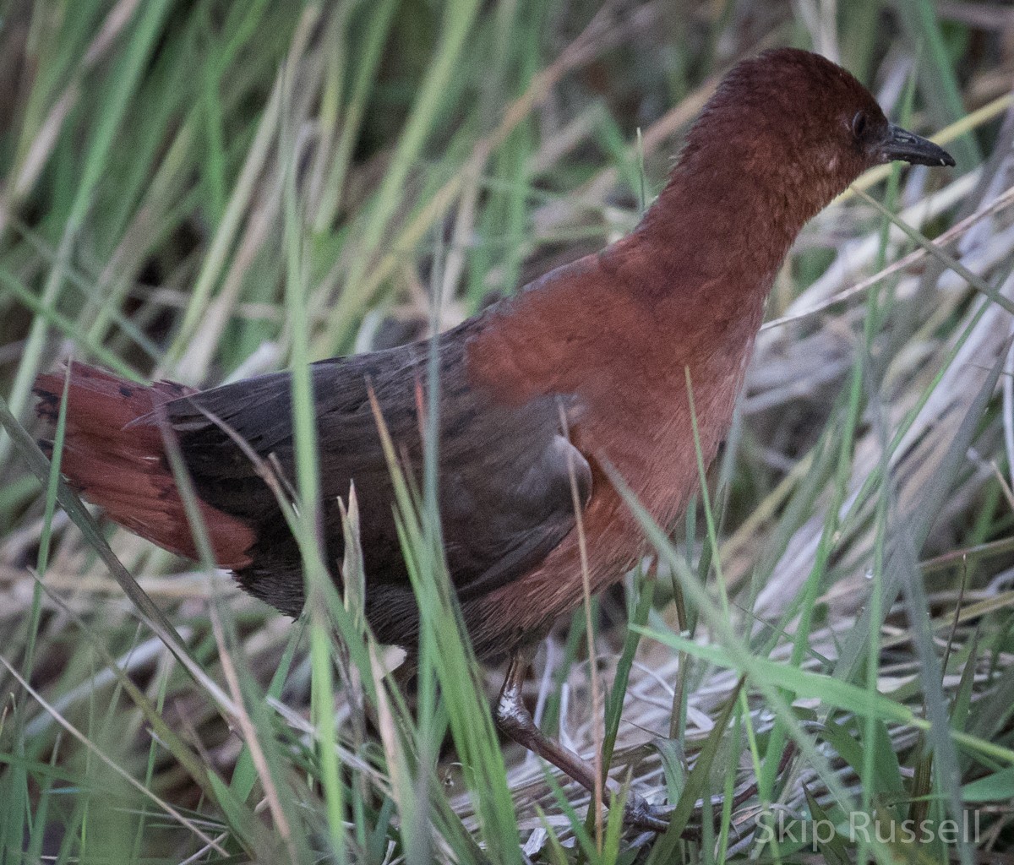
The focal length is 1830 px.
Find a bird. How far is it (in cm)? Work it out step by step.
Location: (517, 395)
Edges: (177, 552), (943, 155)
Apparent size = √((943 - 177)² + (552 - 155)²) = 863 px
True size ≈ 16.6 cm
Distance = focal length · true size / apparent size = 1830 · 16.6 / 863 = 35.2 cm
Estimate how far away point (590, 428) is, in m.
0.341
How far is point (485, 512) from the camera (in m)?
0.345
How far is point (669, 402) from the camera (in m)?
0.343
